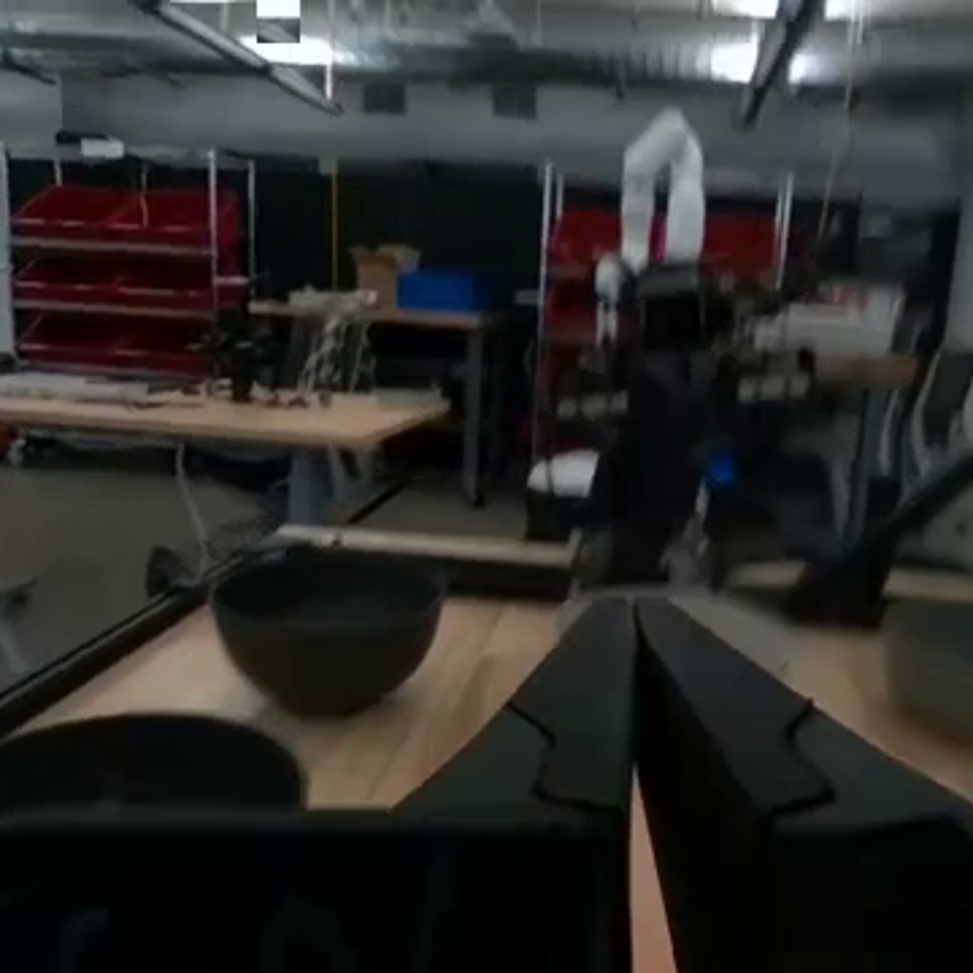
Prompt: To push the black bowl at (298, 652) off the farther of the photo's left and right edges, which side of it do I poke, left or right?
(A) right
(B) left
Response: B

Prompt: To get the black bowl at (298, 652) out of the picture by the shortest sideways route, do I slide it right or left?
(A) right
(B) left
Response: B

